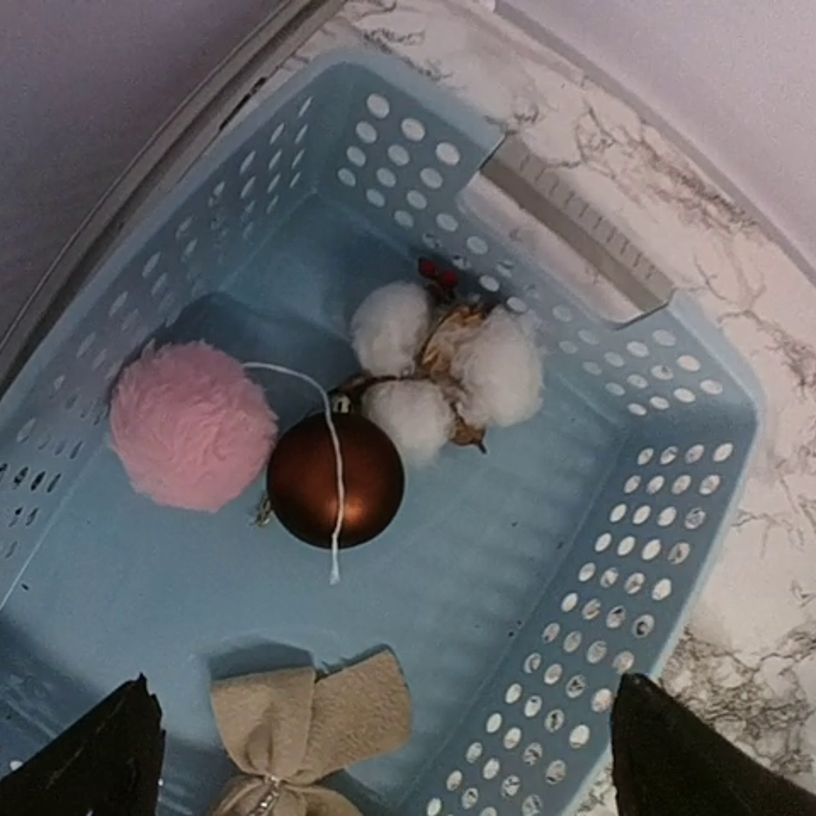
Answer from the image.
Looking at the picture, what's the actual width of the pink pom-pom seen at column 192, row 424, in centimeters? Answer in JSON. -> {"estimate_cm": 5.2}
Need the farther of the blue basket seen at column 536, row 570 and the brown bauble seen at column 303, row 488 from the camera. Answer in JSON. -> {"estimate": "blue basket"}
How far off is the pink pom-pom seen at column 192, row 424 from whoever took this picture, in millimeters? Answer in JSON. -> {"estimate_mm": 171}
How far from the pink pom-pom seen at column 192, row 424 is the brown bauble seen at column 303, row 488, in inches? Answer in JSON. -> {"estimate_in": 1.7}
